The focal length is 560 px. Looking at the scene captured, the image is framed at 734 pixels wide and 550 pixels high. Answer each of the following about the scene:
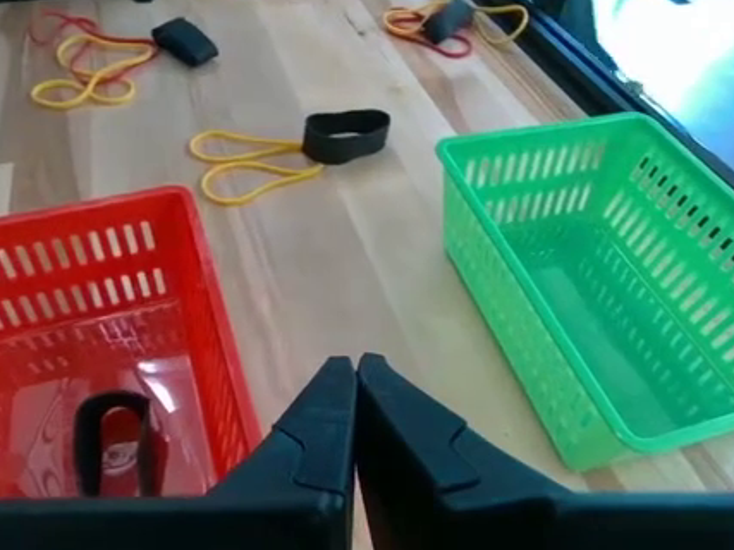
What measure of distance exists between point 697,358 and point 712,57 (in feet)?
8.396

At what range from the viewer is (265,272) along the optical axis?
0.270 meters

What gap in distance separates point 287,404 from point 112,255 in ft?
0.313

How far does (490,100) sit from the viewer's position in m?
0.390

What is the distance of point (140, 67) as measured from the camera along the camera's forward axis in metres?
0.381

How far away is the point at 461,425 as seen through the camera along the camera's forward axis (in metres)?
0.076

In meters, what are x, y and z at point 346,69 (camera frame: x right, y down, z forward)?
(-0.016, -0.146, 0.401)

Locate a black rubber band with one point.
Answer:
(112,439)

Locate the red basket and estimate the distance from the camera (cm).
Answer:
(40, 370), 21.9 cm

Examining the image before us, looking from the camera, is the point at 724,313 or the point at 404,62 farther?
the point at 404,62

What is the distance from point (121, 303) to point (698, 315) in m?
0.257

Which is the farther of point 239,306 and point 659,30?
point 659,30

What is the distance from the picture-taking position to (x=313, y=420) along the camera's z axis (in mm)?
75

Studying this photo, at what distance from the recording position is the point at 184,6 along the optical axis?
0.449 m

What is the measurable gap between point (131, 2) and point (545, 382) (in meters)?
0.437

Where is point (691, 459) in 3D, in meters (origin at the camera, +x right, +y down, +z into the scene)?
(0.126, 0.072, 0.231)

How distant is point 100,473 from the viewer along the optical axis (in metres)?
0.193

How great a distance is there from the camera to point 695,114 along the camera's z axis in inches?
80.88

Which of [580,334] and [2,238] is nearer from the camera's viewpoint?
[2,238]
